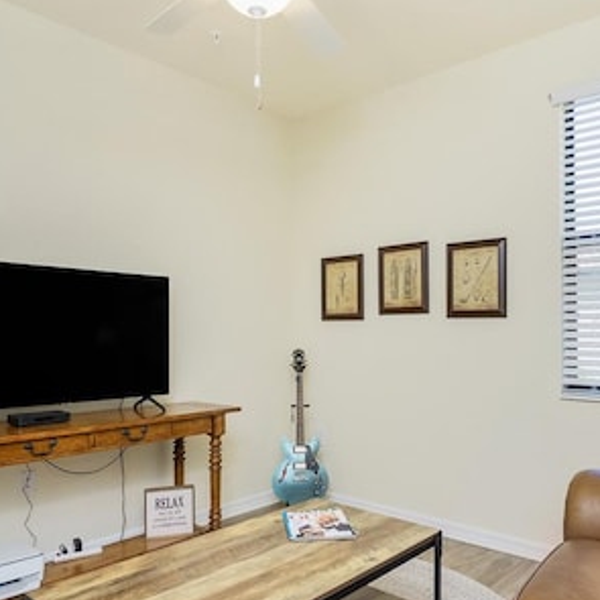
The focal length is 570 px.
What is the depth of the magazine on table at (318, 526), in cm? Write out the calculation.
Endpoints: (283, 524), (350, 523)
Actual size ≈ 24.8 cm
Size in the image = sqrt((350 - 283)^2 + (524 - 523)^2) = 67 px
Depth = focal length * actual size / size in the image = 570 * 24.8 / 67 = 211.0 cm
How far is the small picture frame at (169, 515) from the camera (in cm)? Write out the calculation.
Endpoints: (170, 486), (170, 538)
Actual size ≈ 28.3 cm
Size in the image = 538 - 486 = 52 px
Depth = focal length * actual size / size in the image = 570 * 28.3 / 52 = 310.2 cm
